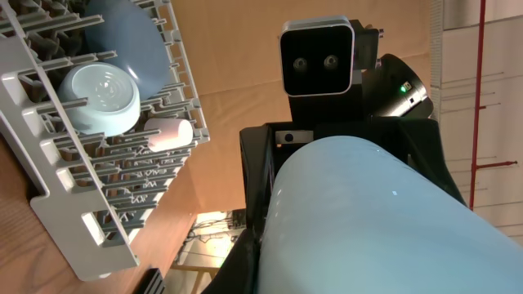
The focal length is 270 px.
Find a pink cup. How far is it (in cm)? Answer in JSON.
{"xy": [167, 133], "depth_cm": 55.8}
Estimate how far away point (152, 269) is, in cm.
59.0
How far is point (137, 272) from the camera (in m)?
0.549
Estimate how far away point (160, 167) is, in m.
0.584
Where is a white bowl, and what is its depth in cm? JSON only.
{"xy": [103, 97], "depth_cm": 38.8}
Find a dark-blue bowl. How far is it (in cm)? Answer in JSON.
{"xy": [131, 41], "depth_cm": 46.8}
